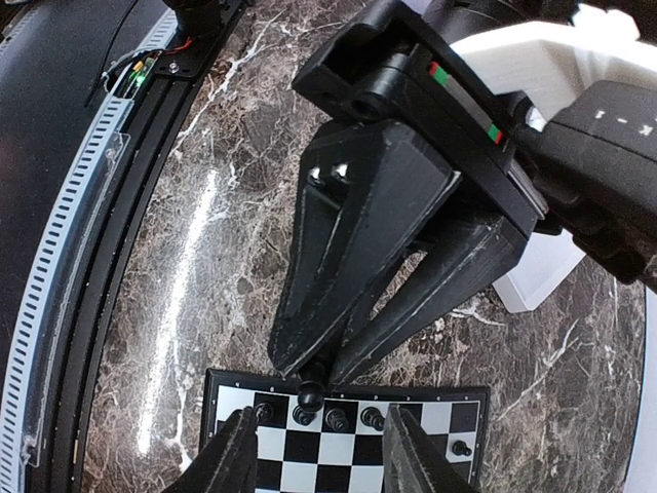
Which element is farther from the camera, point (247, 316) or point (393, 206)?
point (247, 316)

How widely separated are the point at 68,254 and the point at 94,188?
0.266 feet

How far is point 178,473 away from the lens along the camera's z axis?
0.905 ft

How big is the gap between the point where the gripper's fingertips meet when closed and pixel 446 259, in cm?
6.0

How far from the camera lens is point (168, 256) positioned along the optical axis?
1.103 feet

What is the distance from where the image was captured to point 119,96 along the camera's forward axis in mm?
384

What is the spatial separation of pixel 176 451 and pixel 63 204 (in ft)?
0.983

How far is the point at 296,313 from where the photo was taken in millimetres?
103

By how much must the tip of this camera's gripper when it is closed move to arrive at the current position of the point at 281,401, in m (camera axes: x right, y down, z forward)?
(-0.033, 0.085, 0.200)

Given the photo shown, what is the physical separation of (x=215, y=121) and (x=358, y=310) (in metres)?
0.352

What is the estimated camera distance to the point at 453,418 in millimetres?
300

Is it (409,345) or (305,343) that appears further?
(409,345)

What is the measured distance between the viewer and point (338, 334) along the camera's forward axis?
108 millimetres

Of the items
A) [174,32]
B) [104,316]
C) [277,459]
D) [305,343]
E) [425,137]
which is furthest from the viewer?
[174,32]

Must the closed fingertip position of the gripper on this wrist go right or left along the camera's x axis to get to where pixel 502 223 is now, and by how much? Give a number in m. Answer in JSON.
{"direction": "right", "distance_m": 0.052}

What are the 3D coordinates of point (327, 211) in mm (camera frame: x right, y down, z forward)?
(3, -12, 118)

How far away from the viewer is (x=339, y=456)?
0.926 feet

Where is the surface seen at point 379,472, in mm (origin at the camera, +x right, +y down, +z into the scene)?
(57, 211, 280)

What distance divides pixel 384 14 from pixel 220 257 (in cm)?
30.1

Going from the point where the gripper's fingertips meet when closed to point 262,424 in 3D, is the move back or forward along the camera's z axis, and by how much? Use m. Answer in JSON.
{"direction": "forward", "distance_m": 0.192}

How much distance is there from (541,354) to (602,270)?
0.169 metres

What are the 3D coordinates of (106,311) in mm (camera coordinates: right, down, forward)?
(-219, 66, 314)

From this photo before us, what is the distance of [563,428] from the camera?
1.042ft

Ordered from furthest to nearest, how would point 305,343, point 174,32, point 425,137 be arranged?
1. point 174,32
2. point 305,343
3. point 425,137

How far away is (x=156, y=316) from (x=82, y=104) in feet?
1.023

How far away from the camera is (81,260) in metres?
0.323
